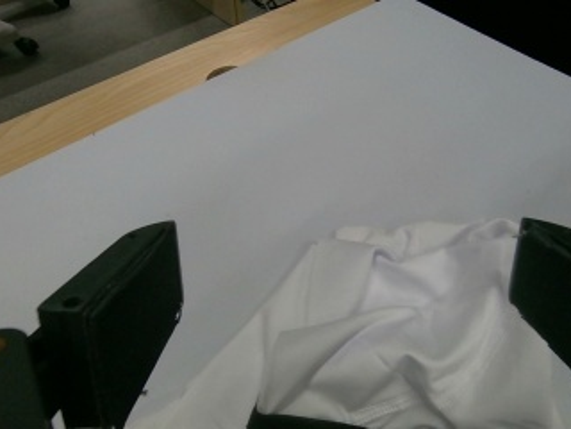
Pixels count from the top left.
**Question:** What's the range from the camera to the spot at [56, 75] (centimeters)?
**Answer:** ~139.8 centimeters

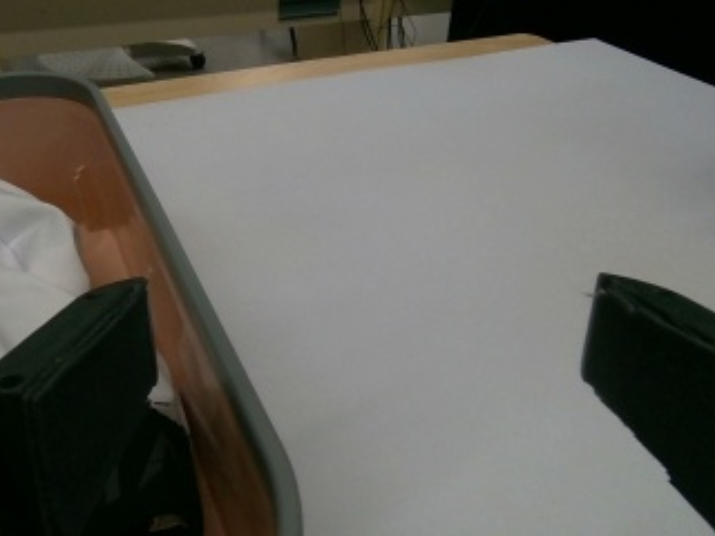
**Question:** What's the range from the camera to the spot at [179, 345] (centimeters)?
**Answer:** ~15.8 centimeters

